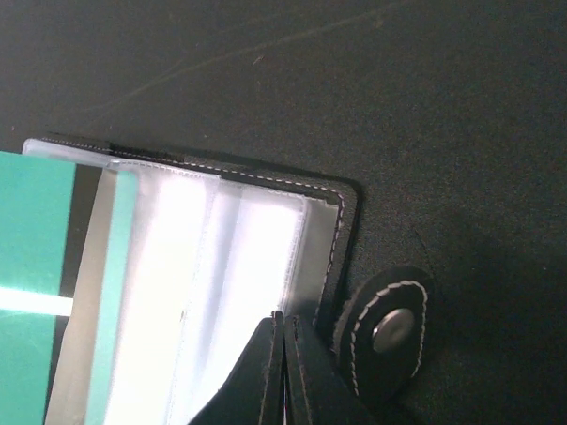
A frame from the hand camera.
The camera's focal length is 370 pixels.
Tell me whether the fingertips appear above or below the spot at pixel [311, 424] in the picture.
In the picture, the fingertips are above the spot at pixel [311, 424].
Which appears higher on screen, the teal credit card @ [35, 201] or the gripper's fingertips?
The teal credit card @ [35, 201] is higher in the camera image.
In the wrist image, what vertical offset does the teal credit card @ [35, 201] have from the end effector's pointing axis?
Just 27 mm up.
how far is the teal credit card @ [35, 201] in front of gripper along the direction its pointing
It's 25 mm.
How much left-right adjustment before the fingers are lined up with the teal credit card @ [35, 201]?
74 mm to the left to line up with the teal credit card @ [35, 201].
